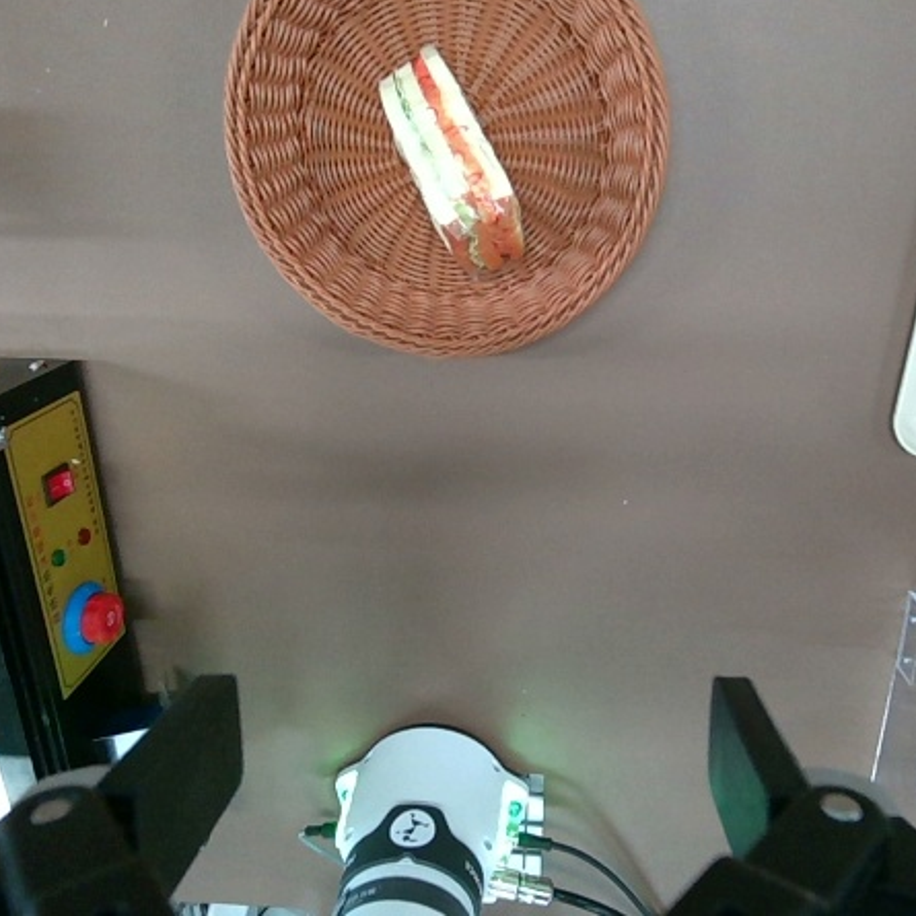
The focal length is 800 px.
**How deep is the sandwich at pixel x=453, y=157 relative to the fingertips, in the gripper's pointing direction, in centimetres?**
35.5cm

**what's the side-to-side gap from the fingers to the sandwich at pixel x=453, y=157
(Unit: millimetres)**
Left: 39mm

